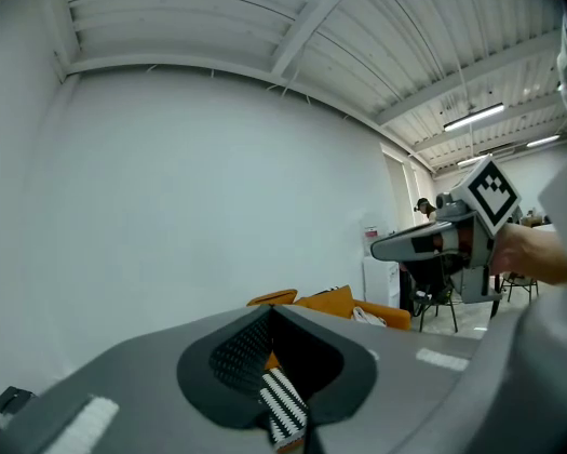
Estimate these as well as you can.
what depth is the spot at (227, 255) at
108.9 centimeters.

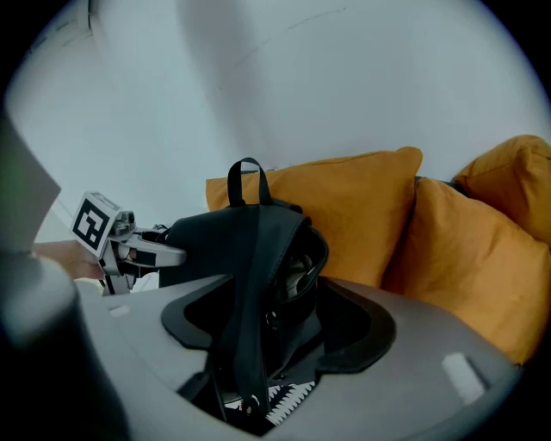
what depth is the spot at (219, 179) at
40.6 centimeters.

